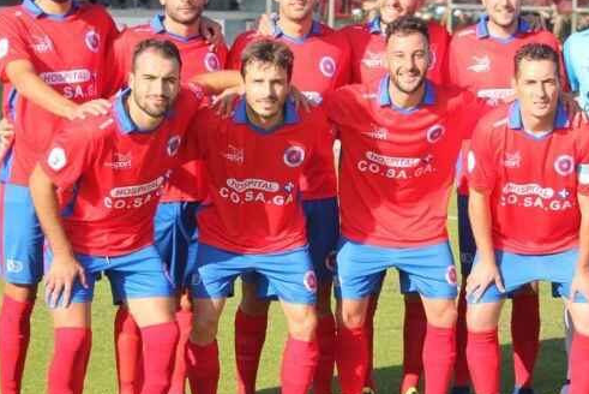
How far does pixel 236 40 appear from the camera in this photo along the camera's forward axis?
5985 mm

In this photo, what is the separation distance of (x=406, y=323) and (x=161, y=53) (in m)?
2.04

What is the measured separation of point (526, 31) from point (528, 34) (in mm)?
18

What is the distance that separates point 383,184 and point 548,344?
7.69ft

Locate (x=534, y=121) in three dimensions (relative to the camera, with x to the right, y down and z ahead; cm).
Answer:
(108, -34, 529)

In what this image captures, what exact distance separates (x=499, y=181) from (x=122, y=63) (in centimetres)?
188

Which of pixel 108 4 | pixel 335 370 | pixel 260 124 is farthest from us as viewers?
pixel 108 4

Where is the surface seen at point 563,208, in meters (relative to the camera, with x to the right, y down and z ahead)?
(1.23, 0.05, 5.36)

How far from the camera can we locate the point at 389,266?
5464mm

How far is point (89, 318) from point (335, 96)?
153 centimetres

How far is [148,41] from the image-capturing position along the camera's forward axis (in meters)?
5.04

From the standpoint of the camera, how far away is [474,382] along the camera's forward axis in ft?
17.9

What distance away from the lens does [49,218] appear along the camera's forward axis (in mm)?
4928

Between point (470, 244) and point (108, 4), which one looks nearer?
point (470, 244)

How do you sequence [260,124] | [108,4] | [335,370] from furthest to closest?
[108,4] → [335,370] → [260,124]

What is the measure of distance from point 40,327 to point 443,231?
3.18 m

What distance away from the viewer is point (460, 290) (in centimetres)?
652

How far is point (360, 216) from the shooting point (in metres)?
5.56

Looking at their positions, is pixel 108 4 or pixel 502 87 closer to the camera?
pixel 502 87

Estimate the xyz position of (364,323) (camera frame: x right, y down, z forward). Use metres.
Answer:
(0.33, 0.60, 5.61)

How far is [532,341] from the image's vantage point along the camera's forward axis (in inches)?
235

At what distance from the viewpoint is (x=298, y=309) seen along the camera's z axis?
5.34m
